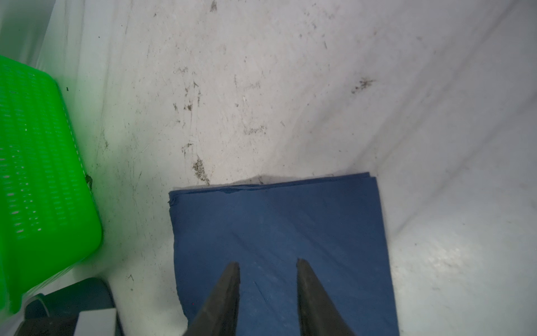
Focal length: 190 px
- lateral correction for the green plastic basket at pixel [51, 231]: left
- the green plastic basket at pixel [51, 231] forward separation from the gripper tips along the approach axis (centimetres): 12.5
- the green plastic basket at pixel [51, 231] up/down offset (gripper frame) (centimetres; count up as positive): -10.0
